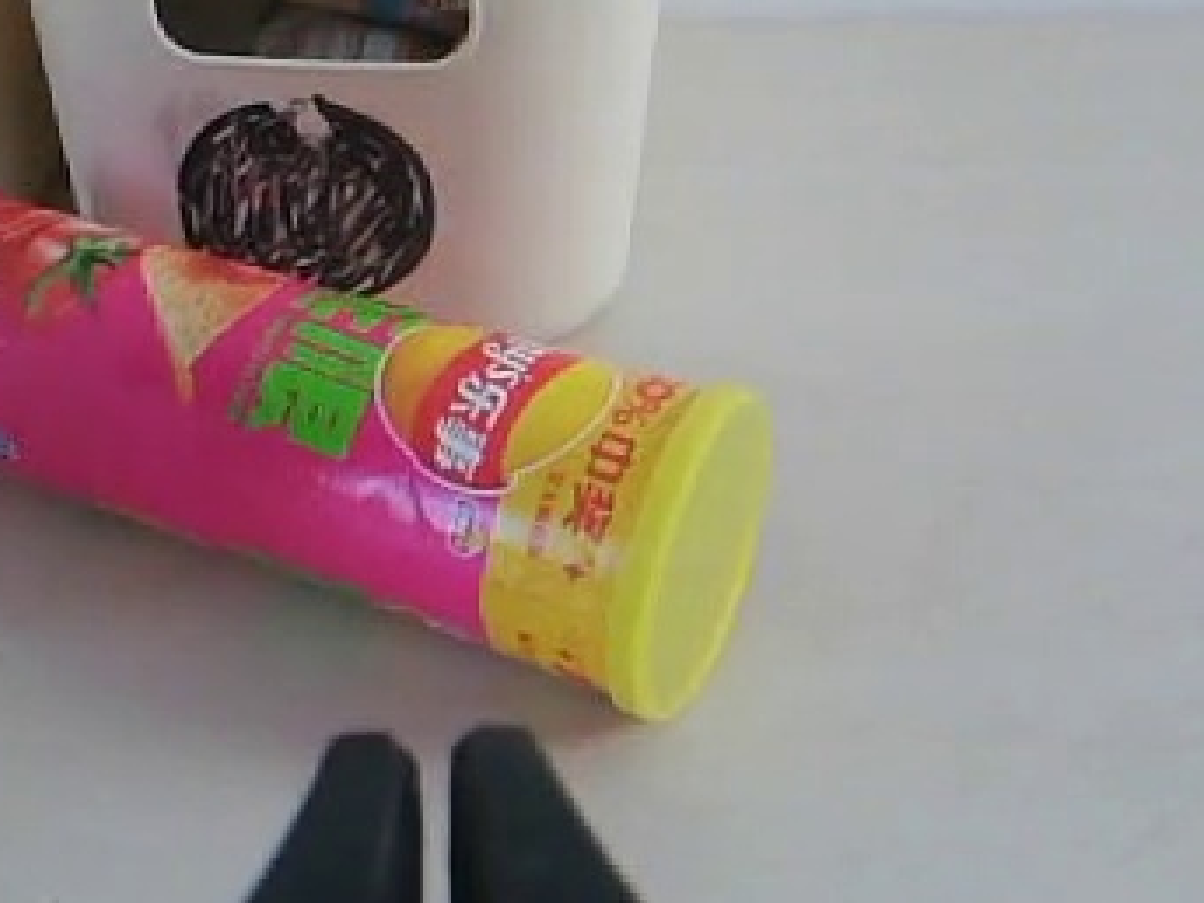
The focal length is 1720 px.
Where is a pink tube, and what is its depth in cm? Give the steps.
Pixel: (281, 428)
Endpoints: (259, 553), (357, 294)
Size in pixels = sqrt((357 - 259)**2 + (553 - 294)**2) = 277 px
Physical size ~ 6.2 cm
Depth = focal length * physical size / size in pixels = 1720 * 6.2 / 277 = 38.5 cm
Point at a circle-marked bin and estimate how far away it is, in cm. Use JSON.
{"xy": [575, 12], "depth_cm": 41.3}
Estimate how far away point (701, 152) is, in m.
0.580
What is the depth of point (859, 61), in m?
0.638
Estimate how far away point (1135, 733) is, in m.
0.364
